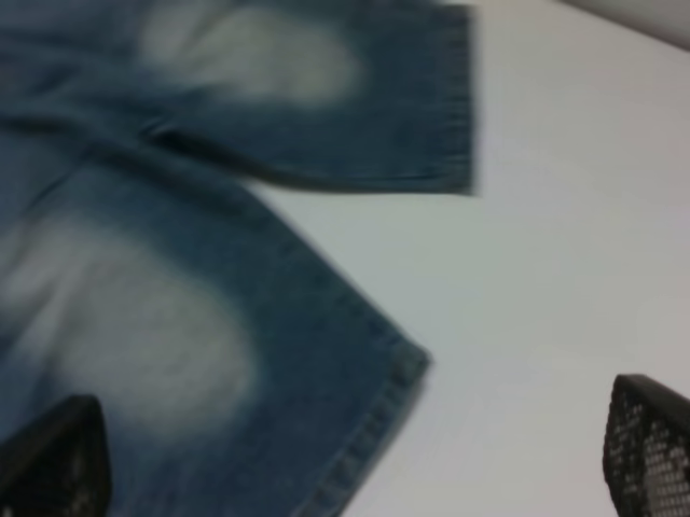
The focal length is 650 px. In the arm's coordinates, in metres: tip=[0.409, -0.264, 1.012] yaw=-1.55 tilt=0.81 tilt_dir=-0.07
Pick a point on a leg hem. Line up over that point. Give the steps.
Leg hem: pixel (376, 420)
Spot straight below the gripper: (287, 506)
Gap right in the image ≈ 0.051 m
Gap up in the image ≈ 0.047 m
Image right, in the arm's axes = (cos(yaw), sin(yaw)) = (cos(-1.55), sin(-1.55)) = (0.021, -1.000)
Image up, in the arm's axes = (-sin(yaw), cos(yaw)) = (1.000, 0.021)
Move = gap right × image right + gap up × image up = 0.051 × (0.021, -1.000) + 0.047 × (1.000, 0.021) = (0.048, -0.050) m
New position = tip + move = (0.409, -0.264) + (0.048, -0.050) = (0.457, -0.314) m
Length of the move = √(0.048² + (-0.050)²) = 0.069 m
Lined up before the move (within 0.02 m)? 0.069 ≥ 0.02, so no
